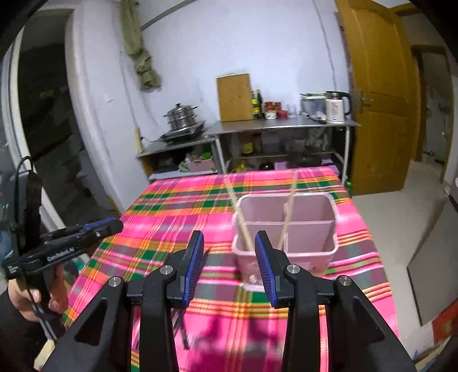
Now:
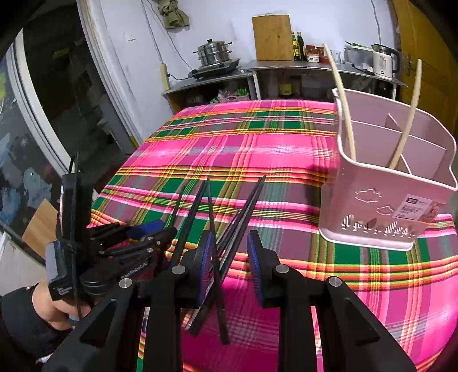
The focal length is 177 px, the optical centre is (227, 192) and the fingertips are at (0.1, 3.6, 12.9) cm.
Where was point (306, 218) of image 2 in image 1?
[234, 276]
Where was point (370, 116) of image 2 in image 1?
[269, 210]
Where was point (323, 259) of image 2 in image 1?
[243, 300]
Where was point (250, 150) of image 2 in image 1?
[202, 227]
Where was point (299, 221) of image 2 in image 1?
[230, 278]
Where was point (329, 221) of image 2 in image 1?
[244, 278]
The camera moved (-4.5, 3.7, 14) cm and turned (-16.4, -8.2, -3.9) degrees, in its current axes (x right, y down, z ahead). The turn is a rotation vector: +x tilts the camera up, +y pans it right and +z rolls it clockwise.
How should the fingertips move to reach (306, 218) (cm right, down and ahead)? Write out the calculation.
Match in image 1: (234, 276)
Lens distortion: too large to triangulate
Depth by eye ≈ 20.0 cm
Right of the camera ≈ 9.7 cm
Down from the camera ≈ 3.2 cm
Offset = (right, down, depth) − fingertips = (9.7, 3.2, 20.0) − (0.1, 3.6, 12.9) = (9.6, -0.4, 7.1) cm
If I closed now, would that point be between the fingertips? no
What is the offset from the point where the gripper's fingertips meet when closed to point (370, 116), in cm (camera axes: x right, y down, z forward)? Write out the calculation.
Match in image 1: (269, 210)
Lens distortion: too large to triangulate
Depth by eye ≈ 13.5 cm
Right of the camera ≈ 15.9 cm
Down from the camera ≈ -8.4 cm
Offset = (right, down, depth) − fingertips = (15.9, -8.4, 13.5) − (0.1, 3.6, 12.9) = (15.8, -12.0, 0.6) cm
If I closed now, would that point be between the fingertips? no
